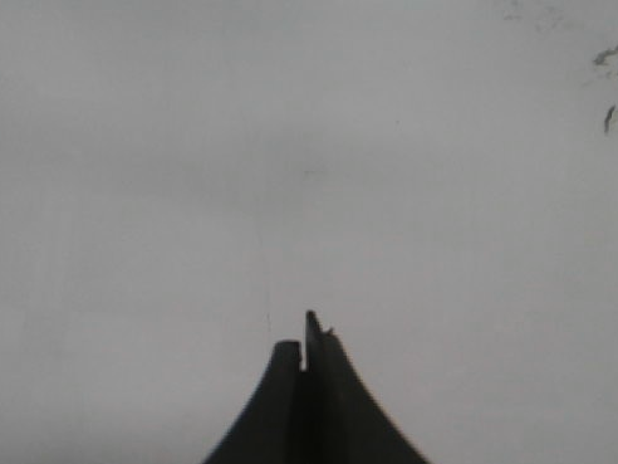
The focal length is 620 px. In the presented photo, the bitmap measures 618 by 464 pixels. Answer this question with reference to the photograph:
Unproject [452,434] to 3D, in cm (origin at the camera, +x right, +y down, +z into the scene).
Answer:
(9.2, 13.0, 40.4)

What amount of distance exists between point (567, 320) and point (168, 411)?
0.250m

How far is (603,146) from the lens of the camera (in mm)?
333

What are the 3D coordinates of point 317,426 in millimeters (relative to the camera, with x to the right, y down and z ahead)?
(1, 28, 89)

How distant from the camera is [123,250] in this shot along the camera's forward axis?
1.154ft

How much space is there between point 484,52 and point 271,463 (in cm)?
28.3

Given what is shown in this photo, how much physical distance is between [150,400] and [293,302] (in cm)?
11.3

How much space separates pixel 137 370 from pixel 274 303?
0.316 feet

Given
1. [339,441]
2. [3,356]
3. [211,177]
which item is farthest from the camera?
[3,356]

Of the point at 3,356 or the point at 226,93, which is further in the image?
the point at 3,356

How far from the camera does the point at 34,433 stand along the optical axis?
39.8cm

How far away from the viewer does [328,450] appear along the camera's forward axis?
0.265ft

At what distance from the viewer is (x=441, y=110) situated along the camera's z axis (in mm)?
324

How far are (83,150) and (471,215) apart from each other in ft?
0.705

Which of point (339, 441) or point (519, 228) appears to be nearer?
point (339, 441)

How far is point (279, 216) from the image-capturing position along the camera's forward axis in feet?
1.133

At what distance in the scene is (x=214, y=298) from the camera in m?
0.364

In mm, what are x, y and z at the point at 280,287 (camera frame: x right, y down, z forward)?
(-17, 32, 362)

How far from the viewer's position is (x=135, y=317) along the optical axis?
0.368m

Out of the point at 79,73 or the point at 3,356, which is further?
the point at 3,356

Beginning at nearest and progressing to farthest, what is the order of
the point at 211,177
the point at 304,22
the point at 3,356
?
the point at 304,22, the point at 211,177, the point at 3,356

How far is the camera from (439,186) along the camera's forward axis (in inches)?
13.38
